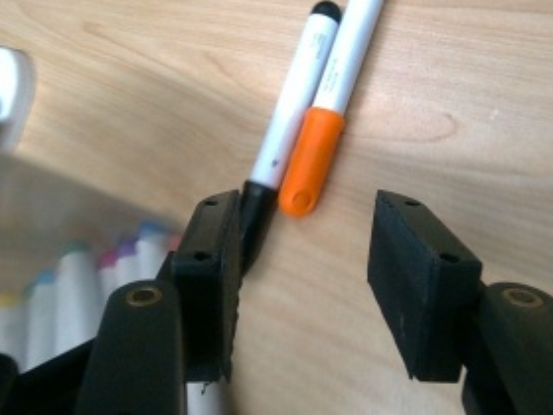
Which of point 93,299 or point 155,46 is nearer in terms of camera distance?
point 93,299

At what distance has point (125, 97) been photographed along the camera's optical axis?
0.857 ft

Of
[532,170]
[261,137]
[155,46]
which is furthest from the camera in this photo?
[155,46]

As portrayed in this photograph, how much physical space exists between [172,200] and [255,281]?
67 millimetres

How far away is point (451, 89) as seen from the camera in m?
0.175

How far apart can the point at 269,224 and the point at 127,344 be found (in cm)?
13.7

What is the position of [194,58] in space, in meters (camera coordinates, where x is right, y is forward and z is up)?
(-0.046, 0.242, 0.084)

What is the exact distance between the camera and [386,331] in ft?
0.557

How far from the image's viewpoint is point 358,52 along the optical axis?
0.602ft

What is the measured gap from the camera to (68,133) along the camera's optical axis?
0.917 ft

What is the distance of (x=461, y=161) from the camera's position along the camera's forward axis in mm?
169

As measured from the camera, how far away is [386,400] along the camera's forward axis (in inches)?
6.51

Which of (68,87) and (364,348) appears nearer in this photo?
(364,348)

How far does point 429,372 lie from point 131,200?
0.656 ft

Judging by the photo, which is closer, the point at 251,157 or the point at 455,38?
the point at 455,38

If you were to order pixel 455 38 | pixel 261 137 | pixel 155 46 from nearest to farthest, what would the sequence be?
pixel 455 38 < pixel 261 137 < pixel 155 46

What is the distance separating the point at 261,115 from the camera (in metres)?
0.214

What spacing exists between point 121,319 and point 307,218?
0.134 metres

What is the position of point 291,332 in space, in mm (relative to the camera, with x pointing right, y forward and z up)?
(6, 187, -55)

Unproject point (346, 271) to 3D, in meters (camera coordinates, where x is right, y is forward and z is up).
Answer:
(0.029, 0.181, -0.027)

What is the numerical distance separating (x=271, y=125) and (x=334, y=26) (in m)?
0.052

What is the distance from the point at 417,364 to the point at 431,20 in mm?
155

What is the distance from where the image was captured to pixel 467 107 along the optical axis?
17.2cm
